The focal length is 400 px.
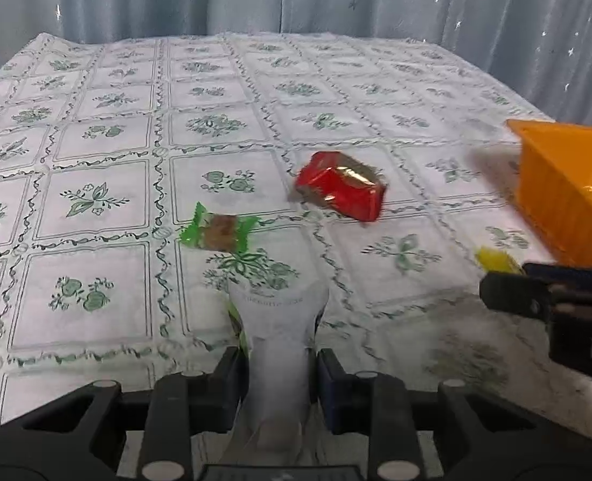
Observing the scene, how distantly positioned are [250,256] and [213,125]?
0.546 feet

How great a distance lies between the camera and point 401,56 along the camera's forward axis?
0.60 meters

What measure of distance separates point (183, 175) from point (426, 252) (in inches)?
7.26

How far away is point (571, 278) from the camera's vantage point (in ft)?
0.56

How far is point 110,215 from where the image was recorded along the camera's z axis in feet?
0.84

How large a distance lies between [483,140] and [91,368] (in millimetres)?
420

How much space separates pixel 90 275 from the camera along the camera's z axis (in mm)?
216

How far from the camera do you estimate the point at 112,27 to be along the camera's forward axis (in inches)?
23.13

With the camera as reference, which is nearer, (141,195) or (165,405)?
(165,405)

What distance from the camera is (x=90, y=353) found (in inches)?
7.12

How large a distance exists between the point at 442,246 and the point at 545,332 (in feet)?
0.31

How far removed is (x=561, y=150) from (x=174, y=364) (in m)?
0.39

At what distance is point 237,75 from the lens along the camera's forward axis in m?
0.45

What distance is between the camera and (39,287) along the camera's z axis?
8.05 inches

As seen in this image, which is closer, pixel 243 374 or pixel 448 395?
pixel 448 395

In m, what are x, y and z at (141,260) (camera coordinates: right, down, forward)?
(-0.093, 0.012, 0.230)

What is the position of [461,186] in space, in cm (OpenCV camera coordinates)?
(14.5, -4.8, 32.9)

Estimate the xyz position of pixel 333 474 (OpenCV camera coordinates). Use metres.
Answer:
(0.007, 0.039, 0.059)

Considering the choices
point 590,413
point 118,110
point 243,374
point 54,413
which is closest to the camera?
point 54,413

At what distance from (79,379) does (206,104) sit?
0.986ft

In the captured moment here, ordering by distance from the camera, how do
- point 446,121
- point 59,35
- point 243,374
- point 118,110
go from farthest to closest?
point 59,35, point 446,121, point 118,110, point 243,374

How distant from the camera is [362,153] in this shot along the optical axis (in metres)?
0.34

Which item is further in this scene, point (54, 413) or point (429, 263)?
point (429, 263)
